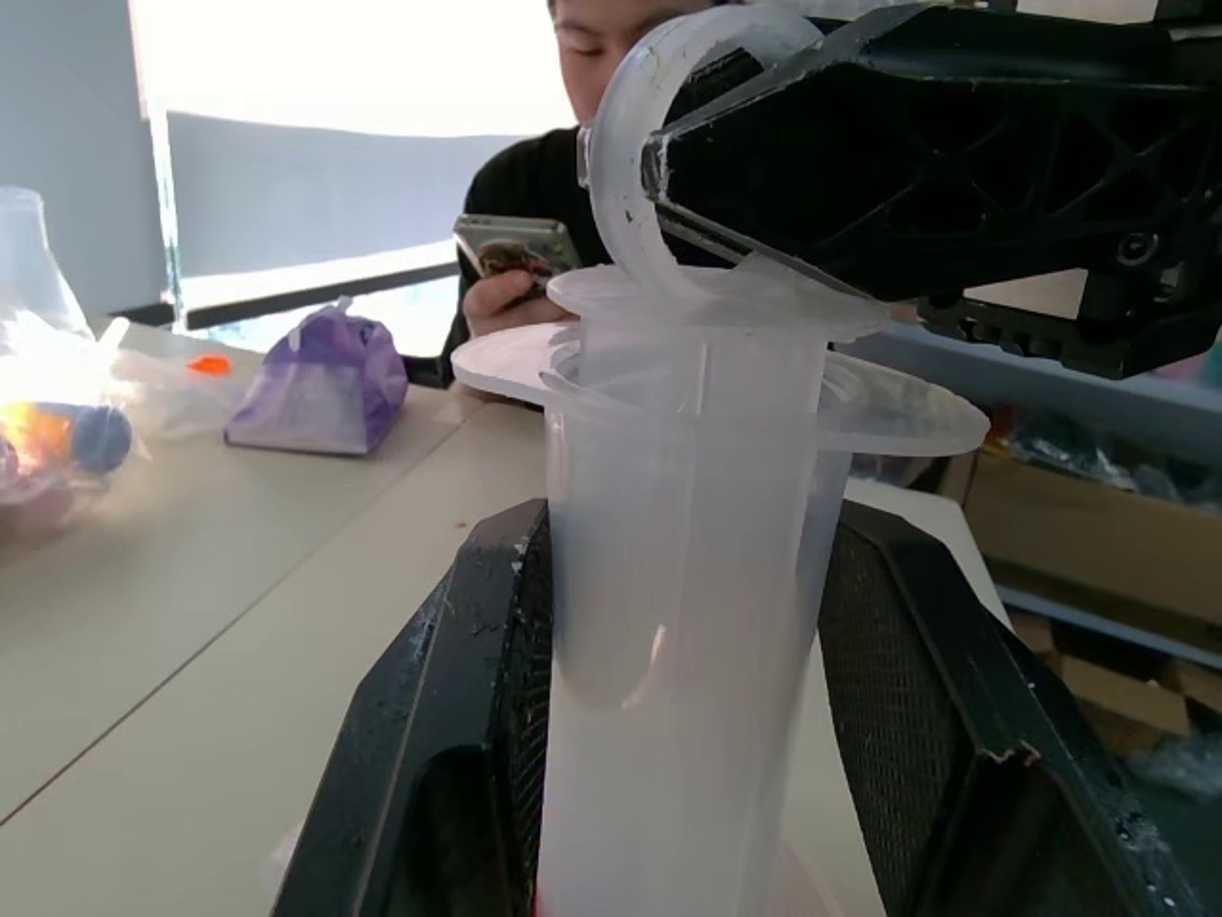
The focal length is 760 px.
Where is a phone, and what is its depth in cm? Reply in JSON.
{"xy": [512, 243], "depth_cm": 50.8}
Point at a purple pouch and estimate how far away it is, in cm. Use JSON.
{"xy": [329, 381], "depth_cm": 51.2}
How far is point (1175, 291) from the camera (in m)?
0.097
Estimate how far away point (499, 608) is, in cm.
7.2
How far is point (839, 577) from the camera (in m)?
0.090
